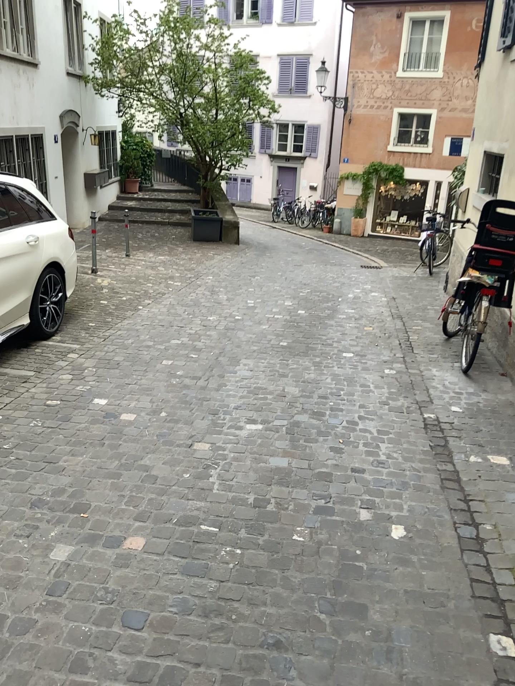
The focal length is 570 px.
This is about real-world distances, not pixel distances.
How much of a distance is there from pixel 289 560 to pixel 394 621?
1.59 ft

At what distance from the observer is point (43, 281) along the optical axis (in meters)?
4.86

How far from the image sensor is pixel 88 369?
4367mm

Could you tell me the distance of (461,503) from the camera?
2.80 meters

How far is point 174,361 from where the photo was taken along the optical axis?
4633mm

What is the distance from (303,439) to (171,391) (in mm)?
1127

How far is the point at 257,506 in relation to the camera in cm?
273

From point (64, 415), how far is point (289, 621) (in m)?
2.15

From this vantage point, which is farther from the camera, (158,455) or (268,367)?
(268,367)

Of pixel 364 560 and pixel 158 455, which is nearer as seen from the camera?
pixel 364 560

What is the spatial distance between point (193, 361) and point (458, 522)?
8.41 feet

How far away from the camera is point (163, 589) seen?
7.06 feet

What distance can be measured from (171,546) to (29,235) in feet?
11.2

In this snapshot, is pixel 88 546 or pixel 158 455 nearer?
pixel 88 546

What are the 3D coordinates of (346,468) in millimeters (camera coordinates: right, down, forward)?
(489, 730, 3111)

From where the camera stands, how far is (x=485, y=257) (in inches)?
174

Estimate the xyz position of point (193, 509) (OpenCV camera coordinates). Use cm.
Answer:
(-30, 82, 268)

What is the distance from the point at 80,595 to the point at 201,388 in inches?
84.7

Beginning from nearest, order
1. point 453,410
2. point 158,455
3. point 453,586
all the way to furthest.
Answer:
1. point 453,586
2. point 158,455
3. point 453,410

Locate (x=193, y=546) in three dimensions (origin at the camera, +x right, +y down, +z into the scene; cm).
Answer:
(-27, 89, 241)

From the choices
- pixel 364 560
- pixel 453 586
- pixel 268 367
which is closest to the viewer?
pixel 453 586

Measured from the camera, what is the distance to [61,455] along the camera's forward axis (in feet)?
10.3

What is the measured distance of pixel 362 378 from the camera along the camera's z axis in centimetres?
443
